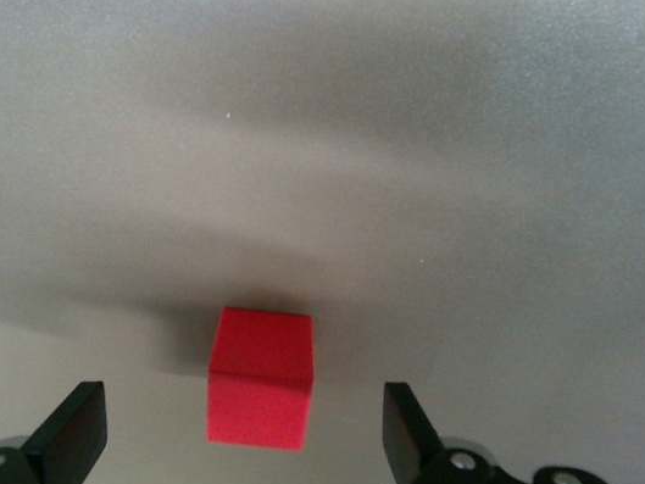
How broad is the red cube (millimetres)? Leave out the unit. 31
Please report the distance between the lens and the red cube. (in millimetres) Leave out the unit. 148
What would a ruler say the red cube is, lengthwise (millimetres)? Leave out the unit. 45
